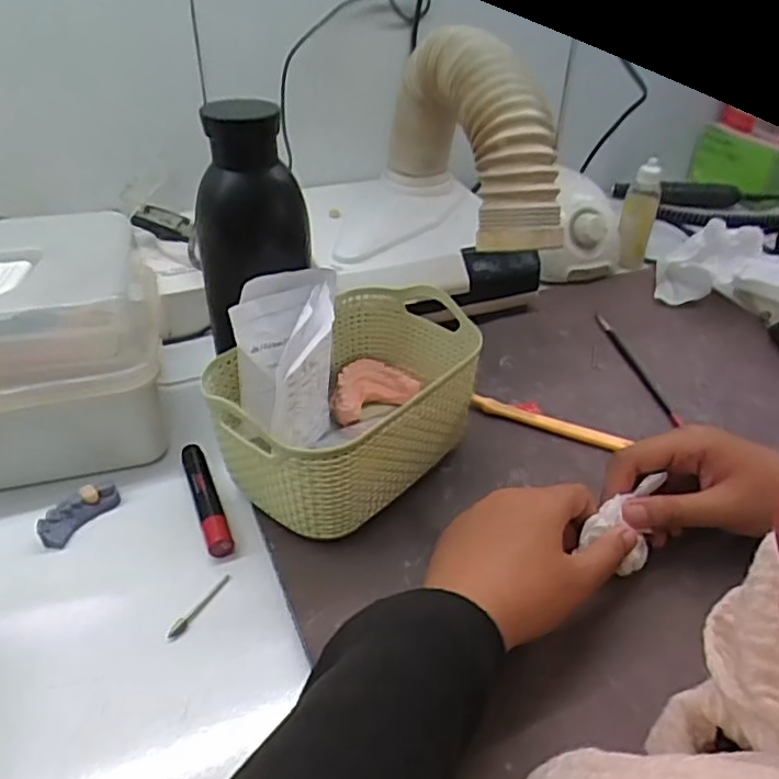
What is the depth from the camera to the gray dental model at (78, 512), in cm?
40.0
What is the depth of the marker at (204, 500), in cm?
41.1
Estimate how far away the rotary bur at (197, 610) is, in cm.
35.7
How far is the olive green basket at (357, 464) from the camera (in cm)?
42.8
